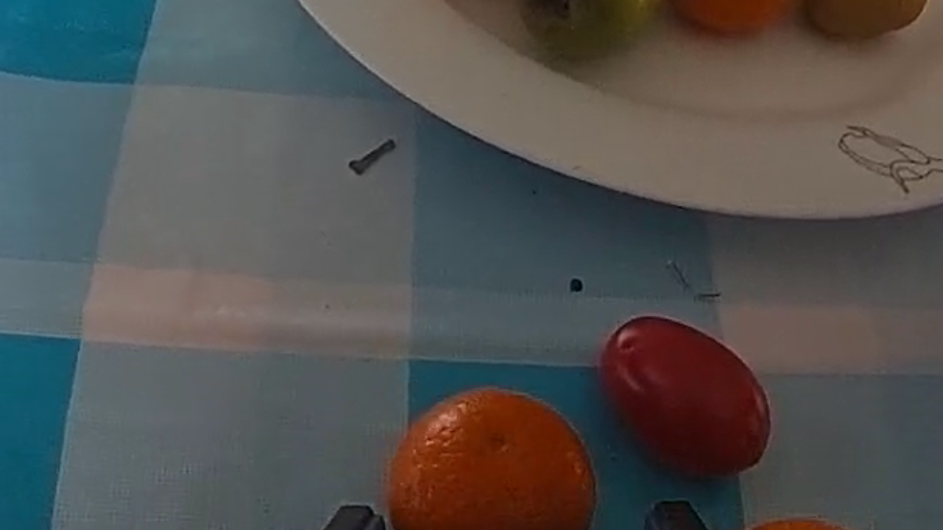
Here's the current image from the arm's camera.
<question>I need the width of the red fruit. (in cm)</question>
<answer>2.2 centimeters</answer>
<question>How much does the red fruit measure along its longest side (cm)?</question>
<answer>3.1 centimeters</answer>
<question>The orange or the red fruit: which one is nearer the camera?</question>
<answer>the orange</answer>
